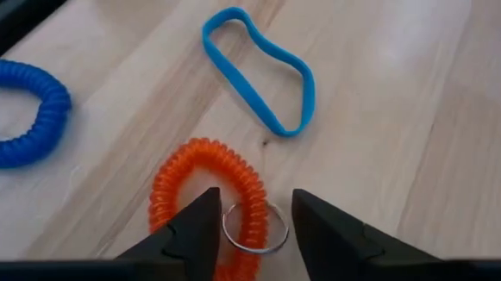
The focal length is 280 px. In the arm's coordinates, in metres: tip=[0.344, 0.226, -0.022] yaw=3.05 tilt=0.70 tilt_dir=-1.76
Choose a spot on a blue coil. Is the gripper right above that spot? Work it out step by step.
Blue coil: pixel (10, 113)
Where the gripper would land: (261, 201)
Error right in the image ≈ -0.095 m
Error up in the image ≈ 0.029 m
Image right, in the arm's axes = (cos(yaw), sin(yaw)) = (cos(3.05), sin(3.05)) = (-0.996, 0.091)
Image up, in the arm's axes = (-sin(yaw), cos(yaw)) = (-0.091, -0.996)
Move = error right × image right + error up × image up = -0.095 × (-0.996, 0.091) + 0.029 × (-0.091, -0.996) = (0.092, -0.038) m
Target = tip + move = (0.344, 0.226) + (0.092, -0.038) = (0.436, 0.188) m
Distance to move = √(0.092² + (-0.038)²) = 0.100 m
Lined up (within 0.02 m)? 0.100 ≥ 0.02, so no
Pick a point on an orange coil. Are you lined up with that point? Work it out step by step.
Orange coil: pixel (254, 221)
Where the gripper would land: (261, 201)
Error right in the image ≈ -0.005 m
Error up in the image ≈ -0.009 m
Image right, in the arm's axes = (cos(yaw), sin(yaw)) = (cos(3.05), sin(3.05)) = (-0.996, 0.091)
Image up, in the arm's axes = (-sin(yaw), cos(yaw)) = (-0.091, -0.996)
Move = error right × image right + error up × image up = -0.005 × (-0.996, 0.091) + (-0.009) × (-0.091, -0.996) = (0.006, 0.009) m
Target = tip + move = (0.344, 0.226) + (0.006, 0.009) = (0.350, 0.235) m
Distance to move = √(0.006² + 0.009²) = 0.011 m
Lined up (within 0.02 m)? 0.011 < 0.02, so yes
